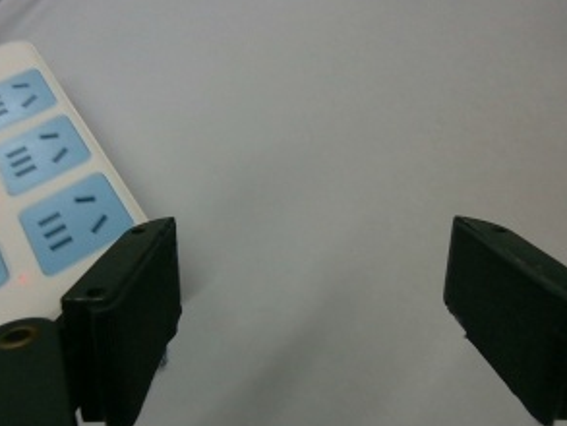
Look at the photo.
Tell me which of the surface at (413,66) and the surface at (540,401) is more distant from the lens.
the surface at (413,66)
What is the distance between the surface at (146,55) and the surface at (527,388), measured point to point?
26.3 cm
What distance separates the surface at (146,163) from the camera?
21.1 cm
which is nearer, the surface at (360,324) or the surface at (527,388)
the surface at (527,388)
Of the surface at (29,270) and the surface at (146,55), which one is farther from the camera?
the surface at (146,55)
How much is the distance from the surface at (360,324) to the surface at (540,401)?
9.2 cm
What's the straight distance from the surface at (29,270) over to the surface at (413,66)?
22.7 cm
